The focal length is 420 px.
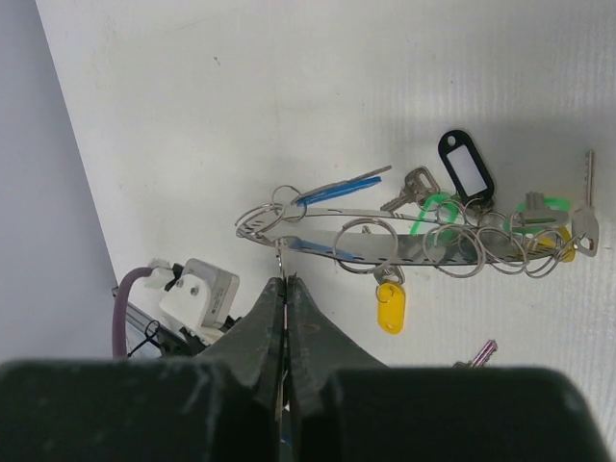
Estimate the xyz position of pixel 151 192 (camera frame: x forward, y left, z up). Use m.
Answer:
(0.600, 0.230, 0.057)

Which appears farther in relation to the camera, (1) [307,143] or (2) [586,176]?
(1) [307,143]

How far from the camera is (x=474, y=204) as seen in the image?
26.5 centimetres

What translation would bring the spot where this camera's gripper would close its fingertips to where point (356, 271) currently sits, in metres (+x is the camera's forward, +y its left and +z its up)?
(0.196, -0.047, -0.015)

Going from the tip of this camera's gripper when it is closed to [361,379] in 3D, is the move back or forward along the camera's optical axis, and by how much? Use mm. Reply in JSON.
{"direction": "back", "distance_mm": 117}

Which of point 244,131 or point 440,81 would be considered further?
point 244,131

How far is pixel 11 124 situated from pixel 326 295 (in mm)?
687

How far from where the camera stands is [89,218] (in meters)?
0.845

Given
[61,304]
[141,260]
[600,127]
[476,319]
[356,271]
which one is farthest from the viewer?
[61,304]

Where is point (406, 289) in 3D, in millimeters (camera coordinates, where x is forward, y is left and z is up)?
(329, -77, -46)

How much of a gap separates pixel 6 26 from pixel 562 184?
2.852 feet

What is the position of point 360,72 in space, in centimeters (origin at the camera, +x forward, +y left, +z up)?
(29.2, -3.6, 11.1)

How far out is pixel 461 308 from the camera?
0.301 m

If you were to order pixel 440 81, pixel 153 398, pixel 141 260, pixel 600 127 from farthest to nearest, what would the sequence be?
pixel 141 260 → pixel 440 81 → pixel 600 127 → pixel 153 398

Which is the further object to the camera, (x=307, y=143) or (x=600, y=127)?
(x=307, y=143)

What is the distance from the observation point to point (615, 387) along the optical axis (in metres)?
0.245

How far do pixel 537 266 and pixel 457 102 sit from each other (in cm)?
10.9

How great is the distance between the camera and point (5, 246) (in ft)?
2.434

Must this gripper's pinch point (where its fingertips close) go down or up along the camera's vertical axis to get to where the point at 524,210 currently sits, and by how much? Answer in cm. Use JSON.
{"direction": "up", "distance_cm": 3.1}

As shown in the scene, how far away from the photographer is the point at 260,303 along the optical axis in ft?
0.377

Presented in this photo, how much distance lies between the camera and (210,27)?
1.269 feet

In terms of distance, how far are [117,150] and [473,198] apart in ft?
1.825

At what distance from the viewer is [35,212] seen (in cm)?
77.0

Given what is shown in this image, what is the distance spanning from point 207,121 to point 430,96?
25.8cm

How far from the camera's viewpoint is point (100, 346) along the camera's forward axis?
90.7 cm

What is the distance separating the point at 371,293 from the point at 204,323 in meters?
0.143

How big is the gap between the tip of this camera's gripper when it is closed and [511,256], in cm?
16.7
